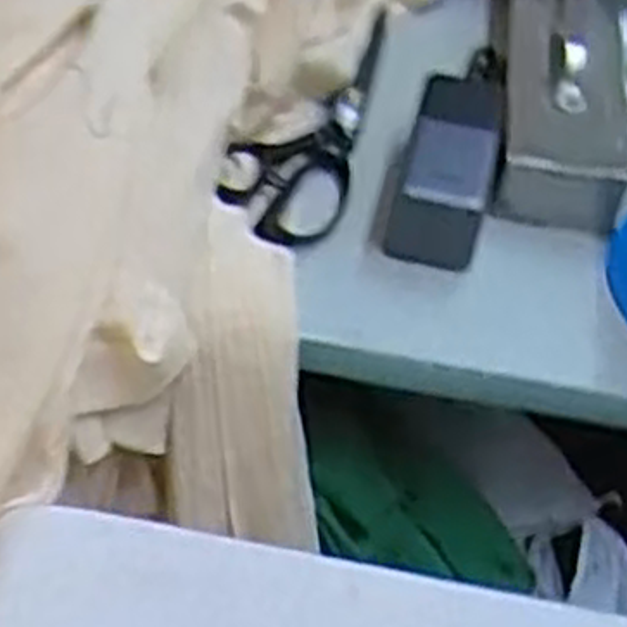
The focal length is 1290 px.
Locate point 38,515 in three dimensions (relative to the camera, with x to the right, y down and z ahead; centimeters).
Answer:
(-13.3, 9.8, 61.5)

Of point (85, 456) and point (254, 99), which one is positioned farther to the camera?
point (254, 99)

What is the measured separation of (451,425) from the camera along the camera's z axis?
0.84 meters

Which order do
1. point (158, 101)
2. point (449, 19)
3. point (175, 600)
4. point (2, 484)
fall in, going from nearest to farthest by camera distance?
point (175, 600)
point (2, 484)
point (158, 101)
point (449, 19)

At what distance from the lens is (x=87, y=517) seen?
616 millimetres

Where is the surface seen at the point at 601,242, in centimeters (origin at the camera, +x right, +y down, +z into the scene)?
(17.8, -4.3, 81.5)

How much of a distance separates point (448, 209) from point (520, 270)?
59mm

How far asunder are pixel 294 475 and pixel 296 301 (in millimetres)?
102

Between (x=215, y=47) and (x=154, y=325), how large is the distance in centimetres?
20.0

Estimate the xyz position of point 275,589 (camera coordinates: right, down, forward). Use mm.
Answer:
(-17, 127, 587)

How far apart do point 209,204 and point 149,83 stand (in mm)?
75

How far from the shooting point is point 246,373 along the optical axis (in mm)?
718

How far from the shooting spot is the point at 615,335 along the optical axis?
2.499 feet

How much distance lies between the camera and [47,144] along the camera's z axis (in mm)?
669

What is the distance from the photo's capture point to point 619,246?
2.650 ft

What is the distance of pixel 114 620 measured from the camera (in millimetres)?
567

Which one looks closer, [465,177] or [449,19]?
[465,177]

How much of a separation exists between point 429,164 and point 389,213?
42 millimetres

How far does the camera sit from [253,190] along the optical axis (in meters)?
0.80

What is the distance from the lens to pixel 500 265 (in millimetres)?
784

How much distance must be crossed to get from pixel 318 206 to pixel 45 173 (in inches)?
7.52

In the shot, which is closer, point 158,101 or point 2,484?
point 2,484

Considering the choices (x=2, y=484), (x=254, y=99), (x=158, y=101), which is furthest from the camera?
(x=254, y=99)
